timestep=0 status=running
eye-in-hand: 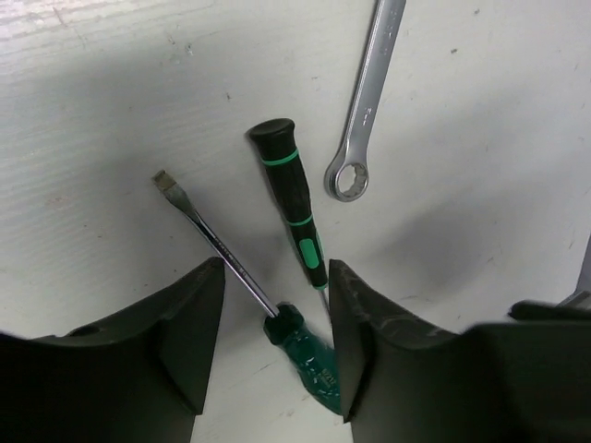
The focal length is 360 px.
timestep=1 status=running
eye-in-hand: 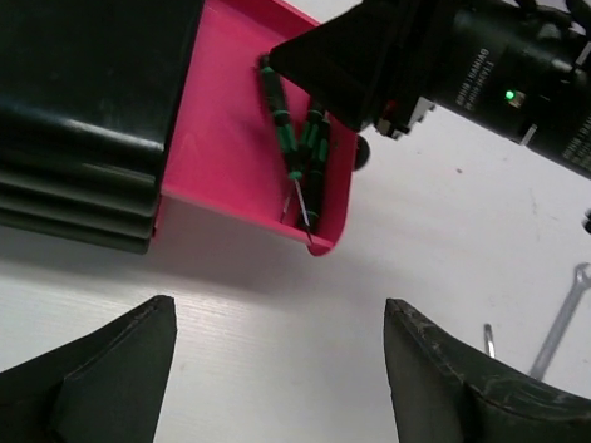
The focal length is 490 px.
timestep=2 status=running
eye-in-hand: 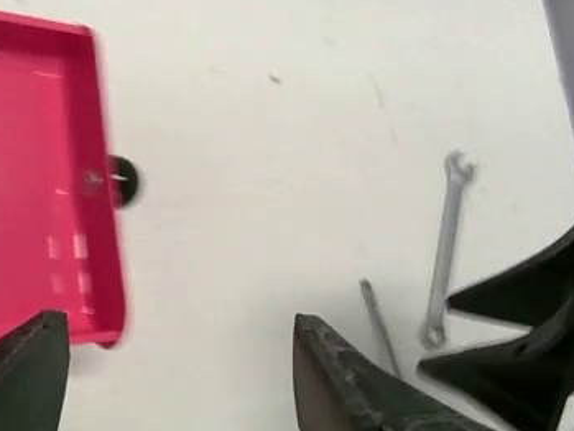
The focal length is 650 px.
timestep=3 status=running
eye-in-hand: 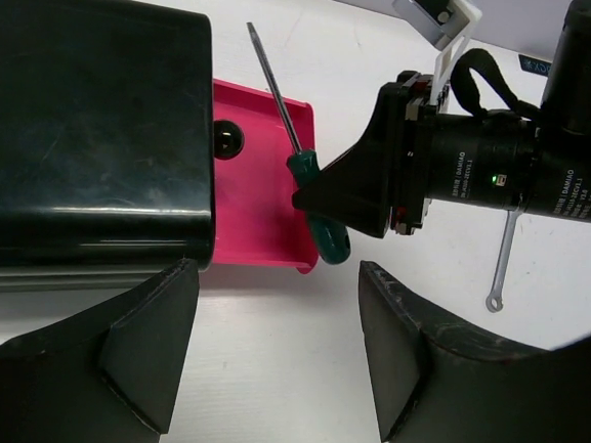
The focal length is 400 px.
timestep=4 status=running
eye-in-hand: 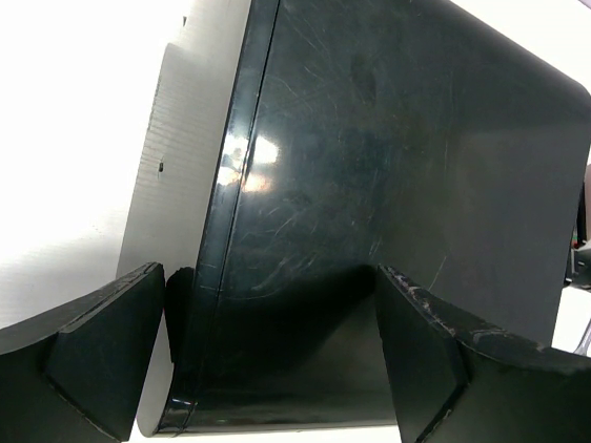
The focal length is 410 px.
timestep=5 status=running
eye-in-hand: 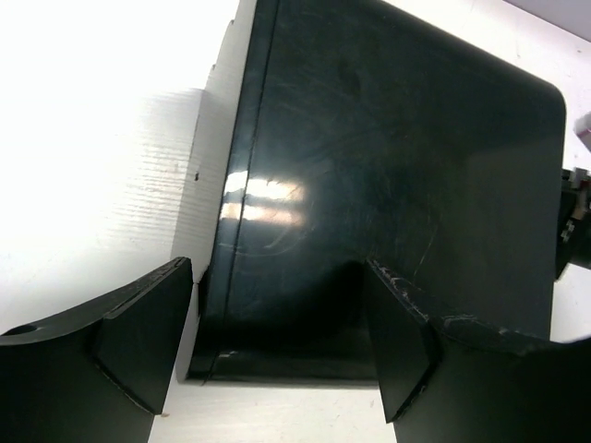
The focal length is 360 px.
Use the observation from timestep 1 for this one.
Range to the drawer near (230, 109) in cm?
The estimated depth of the drawer near (230, 109) from the camera is 35.7 cm.
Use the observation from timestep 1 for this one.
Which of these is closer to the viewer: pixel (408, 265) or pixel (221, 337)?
Of pixel (408, 265) and pixel (221, 337), nearest the camera position is pixel (221, 337).
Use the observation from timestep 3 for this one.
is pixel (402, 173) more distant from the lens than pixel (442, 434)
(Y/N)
Y
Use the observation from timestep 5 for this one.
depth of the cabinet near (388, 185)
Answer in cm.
Measured from the camera, the cabinet near (388, 185) is 15.6 cm away.
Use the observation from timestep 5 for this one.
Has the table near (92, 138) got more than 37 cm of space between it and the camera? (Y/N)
N
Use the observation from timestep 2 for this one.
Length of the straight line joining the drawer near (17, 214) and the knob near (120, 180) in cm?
distance from the drawer near (17, 214) to the knob near (120, 180) is roughly 5.8 cm
